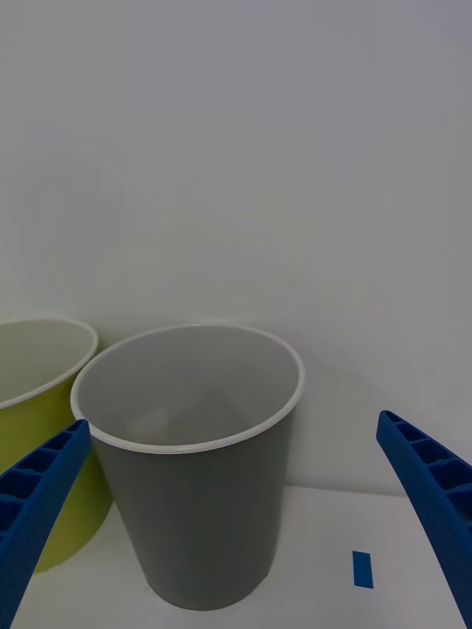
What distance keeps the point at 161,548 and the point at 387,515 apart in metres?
0.286

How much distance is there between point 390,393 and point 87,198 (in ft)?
1.338

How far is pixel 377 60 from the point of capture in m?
0.327

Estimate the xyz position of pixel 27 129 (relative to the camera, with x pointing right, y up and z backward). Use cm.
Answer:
(-21.4, 19.7, -39.9)

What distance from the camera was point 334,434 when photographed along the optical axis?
0.485 metres

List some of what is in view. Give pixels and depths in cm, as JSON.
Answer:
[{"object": "small blue marker", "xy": [362, 568], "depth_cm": 40.9}]

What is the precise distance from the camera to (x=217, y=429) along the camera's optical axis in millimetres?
484

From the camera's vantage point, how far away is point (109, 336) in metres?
0.487

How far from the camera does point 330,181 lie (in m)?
0.371

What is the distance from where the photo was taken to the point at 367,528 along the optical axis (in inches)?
17.81

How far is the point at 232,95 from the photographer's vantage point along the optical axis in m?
0.356

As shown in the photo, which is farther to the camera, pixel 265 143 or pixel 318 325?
pixel 318 325

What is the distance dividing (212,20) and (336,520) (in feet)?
1.781

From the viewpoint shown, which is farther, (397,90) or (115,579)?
(115,579)

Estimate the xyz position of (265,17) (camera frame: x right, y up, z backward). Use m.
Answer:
(0.029, 0.258, -0.328)

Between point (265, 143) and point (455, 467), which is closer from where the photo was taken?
point (455, 467)

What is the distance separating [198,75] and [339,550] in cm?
51.5

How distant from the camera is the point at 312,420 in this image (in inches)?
19.01
